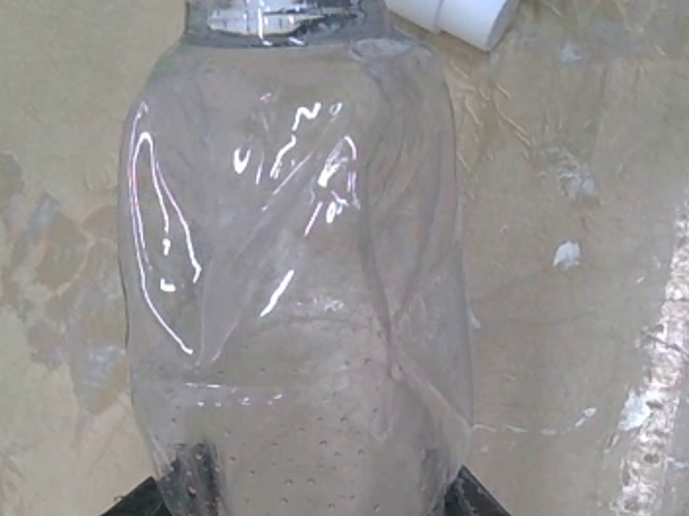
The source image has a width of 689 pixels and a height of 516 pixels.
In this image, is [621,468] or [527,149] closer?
[621,468]

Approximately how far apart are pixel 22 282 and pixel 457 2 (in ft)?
0.638

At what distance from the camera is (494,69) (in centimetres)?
29.2

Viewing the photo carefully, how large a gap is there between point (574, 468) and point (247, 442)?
194mm

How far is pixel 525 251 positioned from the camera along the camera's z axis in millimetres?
274

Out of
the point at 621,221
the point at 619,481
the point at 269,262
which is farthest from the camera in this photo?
the point at 621,221

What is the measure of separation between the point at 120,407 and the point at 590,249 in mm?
182

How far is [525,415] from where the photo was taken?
260 mm

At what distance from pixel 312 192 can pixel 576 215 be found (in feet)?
0.680

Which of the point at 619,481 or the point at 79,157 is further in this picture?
the point at 79,157

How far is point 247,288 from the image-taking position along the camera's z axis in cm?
8.7

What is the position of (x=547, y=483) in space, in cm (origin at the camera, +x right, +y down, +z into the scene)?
(6.9, 7.7, 25.3)

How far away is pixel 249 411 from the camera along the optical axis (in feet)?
0.288

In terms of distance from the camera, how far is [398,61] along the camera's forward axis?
92mm

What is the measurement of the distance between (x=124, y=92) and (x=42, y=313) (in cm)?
9.4

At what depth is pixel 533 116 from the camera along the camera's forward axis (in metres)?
0.286

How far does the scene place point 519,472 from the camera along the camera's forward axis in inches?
10.06

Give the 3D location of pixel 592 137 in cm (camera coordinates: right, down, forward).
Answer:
(9.0, -4.3, 28.0)

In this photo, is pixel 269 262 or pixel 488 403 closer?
pixel 269 262

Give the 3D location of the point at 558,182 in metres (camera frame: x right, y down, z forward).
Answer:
(0.078, -0.027, 0.278)

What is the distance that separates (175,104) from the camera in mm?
90

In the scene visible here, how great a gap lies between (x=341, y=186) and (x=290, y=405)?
0.026 meters

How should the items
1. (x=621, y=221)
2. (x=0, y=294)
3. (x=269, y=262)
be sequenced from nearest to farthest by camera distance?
1. (x=269, y=262)
2. (x=621, y=221)
3. (x=0, y=294)
